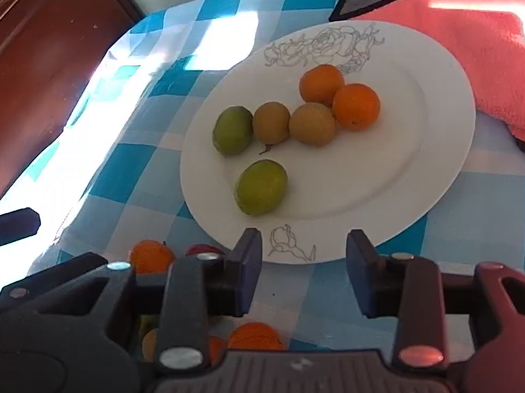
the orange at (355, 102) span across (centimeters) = 3
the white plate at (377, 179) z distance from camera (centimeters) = 23
